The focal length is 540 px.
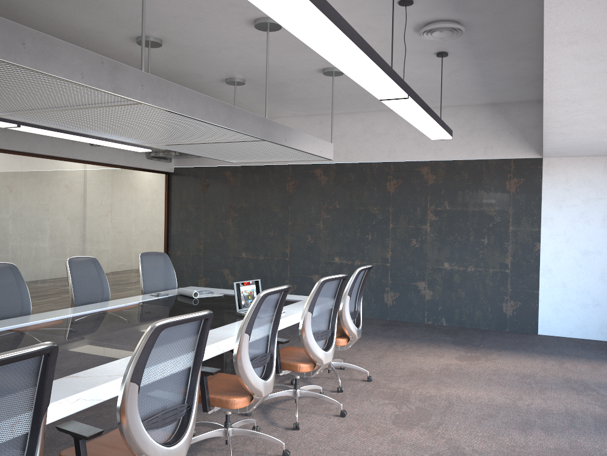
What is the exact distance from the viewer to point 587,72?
3330 mm

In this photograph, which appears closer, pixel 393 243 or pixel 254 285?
pixel 254 285

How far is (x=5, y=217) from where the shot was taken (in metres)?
7.25

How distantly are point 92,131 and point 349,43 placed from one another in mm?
2910

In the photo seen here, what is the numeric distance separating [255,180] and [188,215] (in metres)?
1.58

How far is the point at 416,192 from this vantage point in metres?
8.42

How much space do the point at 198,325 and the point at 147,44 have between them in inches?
147

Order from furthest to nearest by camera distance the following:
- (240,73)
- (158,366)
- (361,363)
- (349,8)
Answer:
(240,73)
(361,363)
(349,8)
(158,366)

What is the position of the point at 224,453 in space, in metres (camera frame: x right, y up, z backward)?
(-0.53, -1.52, -3.62)

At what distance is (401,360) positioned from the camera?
6103 mm

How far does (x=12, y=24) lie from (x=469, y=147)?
6.80 m

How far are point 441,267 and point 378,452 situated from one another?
4.94m

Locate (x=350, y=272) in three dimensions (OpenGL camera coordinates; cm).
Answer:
(78, -74, -886)

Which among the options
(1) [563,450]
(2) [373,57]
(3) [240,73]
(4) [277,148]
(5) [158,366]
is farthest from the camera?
(3) [240,73]

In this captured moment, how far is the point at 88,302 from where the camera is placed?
5373mm

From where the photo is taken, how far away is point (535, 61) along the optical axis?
229 inches

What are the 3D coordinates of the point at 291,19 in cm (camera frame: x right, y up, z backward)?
(-5, 89, -230)

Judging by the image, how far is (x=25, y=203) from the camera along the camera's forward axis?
7.51 metres

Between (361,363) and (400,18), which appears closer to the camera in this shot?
(400,18)

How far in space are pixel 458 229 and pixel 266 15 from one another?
4.80 metres

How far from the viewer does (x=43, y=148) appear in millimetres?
7630

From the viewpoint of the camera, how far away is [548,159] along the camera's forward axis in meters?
7.64

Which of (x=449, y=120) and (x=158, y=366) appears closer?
(x=158, y=366)
